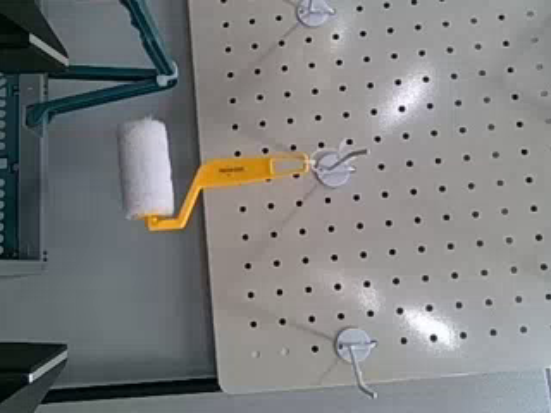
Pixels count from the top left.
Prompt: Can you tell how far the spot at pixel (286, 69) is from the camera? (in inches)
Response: 15.6 in

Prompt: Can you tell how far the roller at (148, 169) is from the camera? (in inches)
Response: 11.6 in

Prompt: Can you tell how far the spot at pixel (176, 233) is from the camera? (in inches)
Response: 15.9 in

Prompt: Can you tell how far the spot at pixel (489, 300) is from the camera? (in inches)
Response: 14.9 in

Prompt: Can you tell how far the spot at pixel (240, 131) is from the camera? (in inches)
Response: 15.3 in

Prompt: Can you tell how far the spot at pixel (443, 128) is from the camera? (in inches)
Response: 15.4 in

